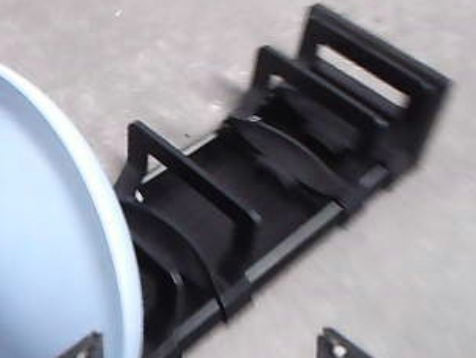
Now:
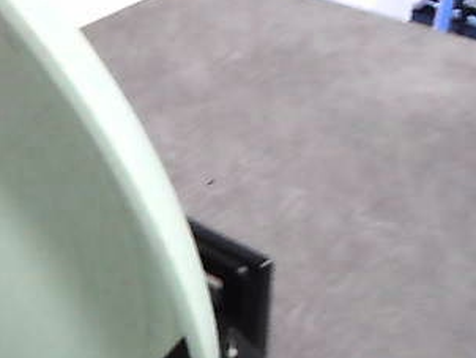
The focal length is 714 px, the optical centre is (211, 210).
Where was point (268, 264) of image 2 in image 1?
[449, 84]
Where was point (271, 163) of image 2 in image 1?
[432, 8]
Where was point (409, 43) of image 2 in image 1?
out of view
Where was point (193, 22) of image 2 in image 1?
out of view
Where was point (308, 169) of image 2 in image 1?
[465, 18]
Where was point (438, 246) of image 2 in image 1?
out of view
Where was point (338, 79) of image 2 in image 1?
out of view
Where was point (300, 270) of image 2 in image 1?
[453, 102]
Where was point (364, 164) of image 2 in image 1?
out of view
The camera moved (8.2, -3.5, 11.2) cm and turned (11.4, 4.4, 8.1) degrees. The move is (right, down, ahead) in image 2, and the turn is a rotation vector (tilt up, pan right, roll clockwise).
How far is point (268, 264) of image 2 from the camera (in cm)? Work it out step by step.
Same point in image 1: (449, 84)
Lens distortion: small
Without the rotation = (449, 84) rotated by (-11.4, -4.4, -8.1) degrees = (376, 201)
Shift in x = 376 − 268 = 108 px
Pixels from centre = 376 − 211 = 165 px
Depth = (focal length × move right − pixels from centre × move ahead) ÷ shift = (714 × 8.2 − 165 × 11.2) ÷ 108 = (5854.8 − 1848) ÷ 108 = 4006.8 ÷ 108 = 37.1 cm
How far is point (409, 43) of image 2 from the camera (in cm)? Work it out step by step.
Same point in image 1: out of view, so can't triangulate
Depth by eye ≈ 75.8 cm
